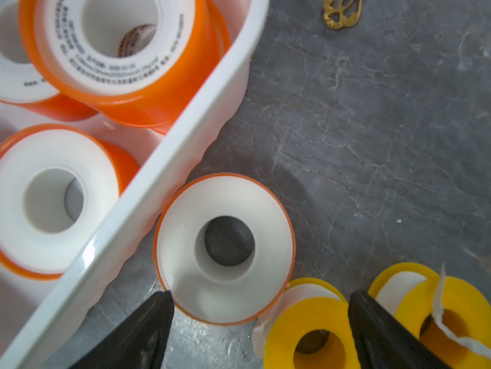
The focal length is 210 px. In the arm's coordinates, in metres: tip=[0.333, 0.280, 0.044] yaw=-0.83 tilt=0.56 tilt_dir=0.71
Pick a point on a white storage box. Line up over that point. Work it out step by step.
White storage box: at (52, 310)
Where the gripper would land: (261, 293)
Error right in the picture ≈ -0.064 m
Error up in the picture ≈ 0.011 m (measured parallel to the ground, though from here the point appears below the landing spot)
Picture right, in the arm's axes = (cos(yaw), sin(yaw)) = (cos(-0.83), sin(-0.83)) = (0.675, -0.738)
Picture up, in the arm's axes = (-sin(yaw), cos(yaw)) = (0.738, 0.675)
Move = error right × picture right + error up × picture up = -0.064 × (0.675, -0.738) + 0.011 × (0.738, 0.675) = (-0.035, 0.055) m
Goal = tip + move = (0.333, 0.280) + (-0.035, 0.055) = (0.298, 0.335) m
Distance to move = √((-0.035)² + 0.055²) = 0.065 m
Lined up already (within 0.02 m)? 0.065 ≥ 0.02, so no
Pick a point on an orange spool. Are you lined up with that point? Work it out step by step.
Orange spool: at (140, 87)
Where the gripper would land: (261, 293)
Error right in the picture ≈ -0.048 m
Error up in the picture ≈ 0.083 m
Picture right, in the arm's axes = (cos(yaw), sin(yaw)) = (cos(-0.83), sin(-0.83)) = (0.675, -0.738)
Picture up, in the arm's axes = (-sin(yaw), cos(yaw)) = (0.738, 0.675)
Move = error right × picture right + error up × picture up = -0.048 × (0.675, -0.738) + 0.083 × (0.738, 0.675) = (0.029, 0.091) m
Goal = tip + move = (0.333, 0.280) + (0.029, 0.091) = (0.362, 0.371) m
Distance to move = √(0.029² + 0.091²) = 0.096 m
Lined up (within 0.02 m)? 0.096 ≥ 0.02, so no
